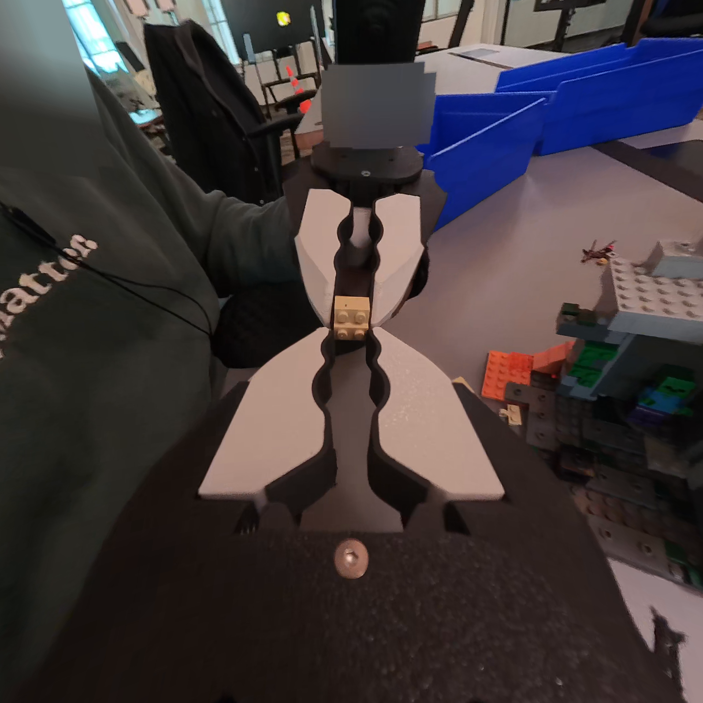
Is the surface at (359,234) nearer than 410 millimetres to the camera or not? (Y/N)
Y
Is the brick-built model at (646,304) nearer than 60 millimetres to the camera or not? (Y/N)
N
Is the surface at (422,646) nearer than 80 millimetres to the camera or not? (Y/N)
Y
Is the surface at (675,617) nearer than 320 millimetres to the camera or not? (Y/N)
Y
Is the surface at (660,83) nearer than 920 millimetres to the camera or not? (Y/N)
Y
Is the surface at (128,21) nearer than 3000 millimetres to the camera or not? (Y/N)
N
